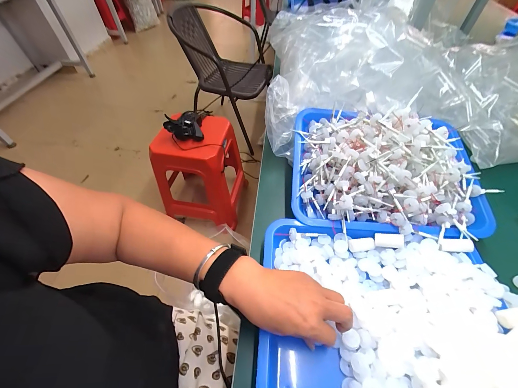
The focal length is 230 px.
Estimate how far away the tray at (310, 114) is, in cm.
40.7
